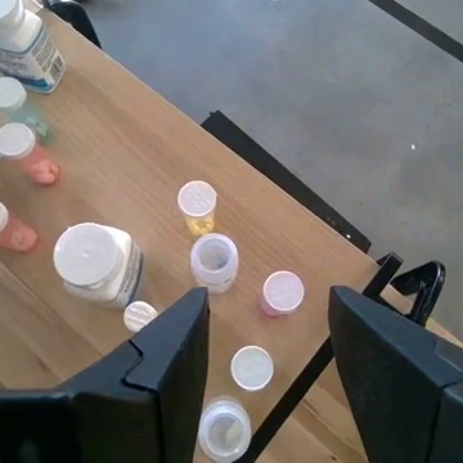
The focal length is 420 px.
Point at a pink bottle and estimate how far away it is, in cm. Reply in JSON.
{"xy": [17, 147], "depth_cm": 29.6}
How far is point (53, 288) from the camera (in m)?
0.328
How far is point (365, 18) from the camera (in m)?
1.690
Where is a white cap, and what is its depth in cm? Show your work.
Position in the image: (251, 364)
Edge pixels: (252, 346), (252, 390)
Size in the image = 390 − 346 = 44 px
True size ≈ 2.7 cm
Depth = focal length × true size ÷ size in the image = 420 × 2.7 ÷ 44 = 25.8 cm
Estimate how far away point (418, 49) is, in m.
1.651
